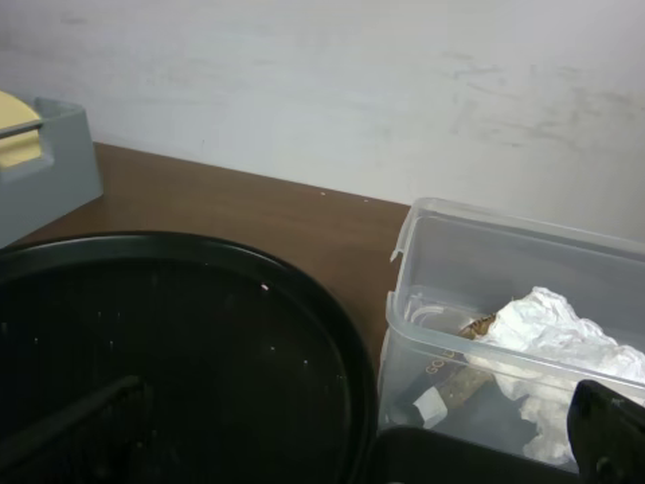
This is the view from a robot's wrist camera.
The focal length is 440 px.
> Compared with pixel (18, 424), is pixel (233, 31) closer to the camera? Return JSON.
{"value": false}
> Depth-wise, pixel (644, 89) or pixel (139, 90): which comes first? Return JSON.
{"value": "pixel (644, 89)"}
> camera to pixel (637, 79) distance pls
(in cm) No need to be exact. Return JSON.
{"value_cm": 47}
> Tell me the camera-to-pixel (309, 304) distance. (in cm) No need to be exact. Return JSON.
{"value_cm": 38}
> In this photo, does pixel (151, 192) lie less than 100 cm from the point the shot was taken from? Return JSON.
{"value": true}
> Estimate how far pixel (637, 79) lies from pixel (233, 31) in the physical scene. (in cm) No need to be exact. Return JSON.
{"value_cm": 50}
